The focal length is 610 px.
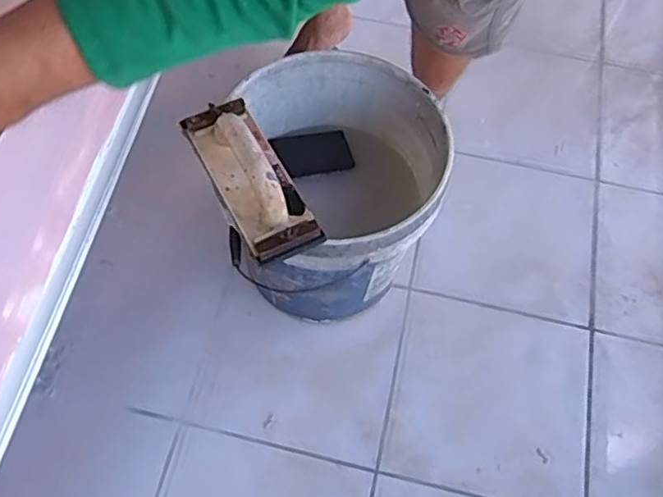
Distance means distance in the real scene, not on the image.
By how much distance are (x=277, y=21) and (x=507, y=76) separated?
1.103 m

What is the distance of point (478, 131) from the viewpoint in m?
1.263

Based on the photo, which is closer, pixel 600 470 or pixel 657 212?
pixel 600 470

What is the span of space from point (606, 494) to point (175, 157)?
93.3 cm

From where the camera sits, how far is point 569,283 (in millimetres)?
1100

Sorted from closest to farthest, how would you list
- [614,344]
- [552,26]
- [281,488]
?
[281,488], [614,344], [552,26]

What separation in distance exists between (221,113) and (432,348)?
53.4 cm

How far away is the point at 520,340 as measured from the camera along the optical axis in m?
1.053

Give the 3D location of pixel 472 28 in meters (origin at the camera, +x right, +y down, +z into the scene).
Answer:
(0.168, -0.263, 0.738)

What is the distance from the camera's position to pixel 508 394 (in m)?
0.998

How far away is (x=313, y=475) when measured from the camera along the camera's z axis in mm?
917

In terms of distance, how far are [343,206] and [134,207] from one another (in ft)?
1.335

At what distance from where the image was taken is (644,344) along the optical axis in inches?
41.84

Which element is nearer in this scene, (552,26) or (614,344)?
(614,344)

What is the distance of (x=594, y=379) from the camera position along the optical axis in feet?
3.327

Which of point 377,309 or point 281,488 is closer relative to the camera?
point 281,488

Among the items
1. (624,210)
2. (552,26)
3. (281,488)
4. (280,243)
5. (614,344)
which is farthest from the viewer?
(552,26)

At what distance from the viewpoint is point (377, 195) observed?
998mm

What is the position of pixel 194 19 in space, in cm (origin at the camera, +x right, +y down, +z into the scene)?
(-7.7, -13.0, 34.5)

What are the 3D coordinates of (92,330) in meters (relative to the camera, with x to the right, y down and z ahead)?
(-0.410, 0.140, 1.040)

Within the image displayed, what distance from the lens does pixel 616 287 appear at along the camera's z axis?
3.591ft

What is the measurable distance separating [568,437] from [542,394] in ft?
0.239

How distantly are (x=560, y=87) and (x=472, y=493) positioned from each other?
0.889 m
